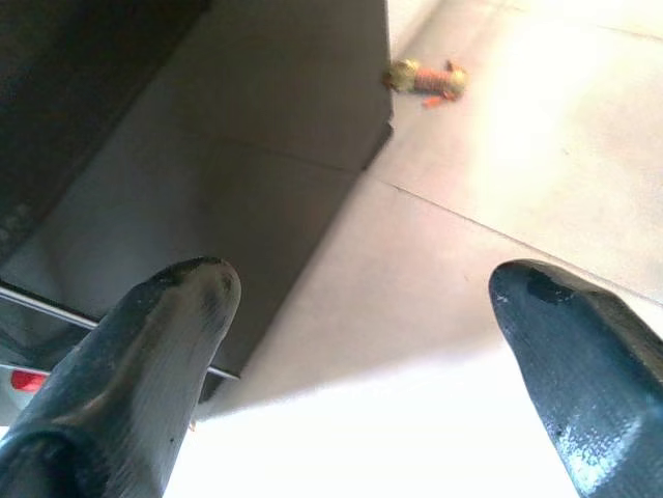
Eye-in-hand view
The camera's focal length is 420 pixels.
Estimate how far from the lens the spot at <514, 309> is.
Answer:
9.0 centimetres
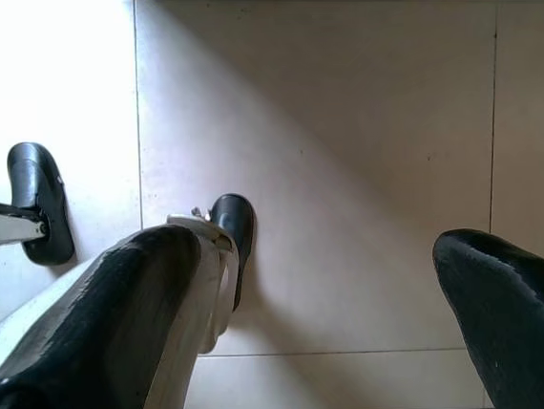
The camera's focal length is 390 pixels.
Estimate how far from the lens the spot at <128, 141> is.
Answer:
61.7 centimetres
